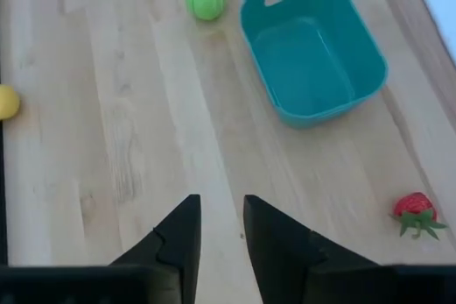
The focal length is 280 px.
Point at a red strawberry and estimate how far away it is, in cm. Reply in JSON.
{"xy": [415, 210], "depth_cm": 25.1}
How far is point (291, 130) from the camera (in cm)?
31.5
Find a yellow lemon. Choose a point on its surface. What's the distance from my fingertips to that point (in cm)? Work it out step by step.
Where the fingertips would meet: at (224, 209), depth ≈ 11.0 cm
Yellow lemon: at (1, 101), depth ≈ 37.6 cm
Forward = object depth − fingertip depth = 37.6 − 11.0 = 26.6 cm
Right of the fingertips ≈ -27.4 cm
Down from the fingertips ≈ -9.8 cm
Straight-line distance = √(forward² + right² + down²) = √(26.6² + (-27.4)² + (-9.8)²) = 39.4 cm
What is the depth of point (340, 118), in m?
0.306
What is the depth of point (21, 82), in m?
0.420
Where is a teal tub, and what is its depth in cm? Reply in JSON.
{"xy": [312, 57], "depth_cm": 32.7}
